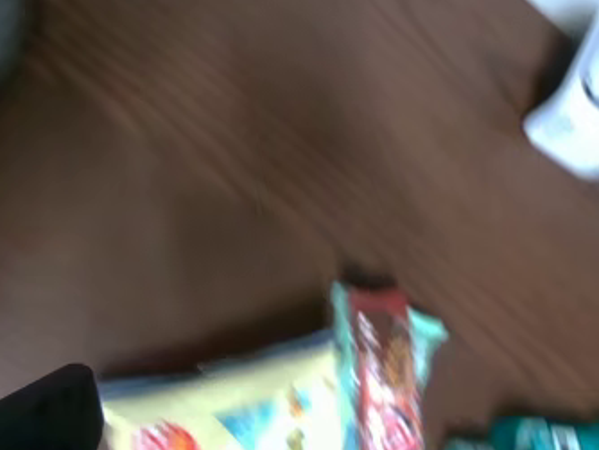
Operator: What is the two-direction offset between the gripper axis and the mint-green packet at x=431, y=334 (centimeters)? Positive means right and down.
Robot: (4.1, 19.5)
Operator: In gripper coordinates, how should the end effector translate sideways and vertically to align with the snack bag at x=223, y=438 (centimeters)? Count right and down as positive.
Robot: (-7.9, 18.1)
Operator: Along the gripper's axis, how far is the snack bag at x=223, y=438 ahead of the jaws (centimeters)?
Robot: 14.9
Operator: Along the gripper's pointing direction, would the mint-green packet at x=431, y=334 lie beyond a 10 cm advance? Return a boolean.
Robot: True
